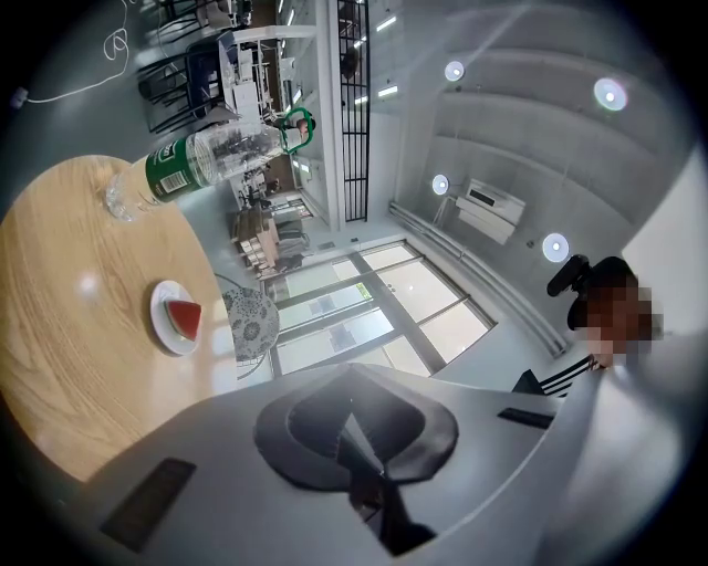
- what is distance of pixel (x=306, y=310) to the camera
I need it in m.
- about 3.2 m
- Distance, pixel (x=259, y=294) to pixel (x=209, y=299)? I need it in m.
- about 0.4 m
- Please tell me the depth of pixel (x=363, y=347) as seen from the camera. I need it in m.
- about 2.7 m
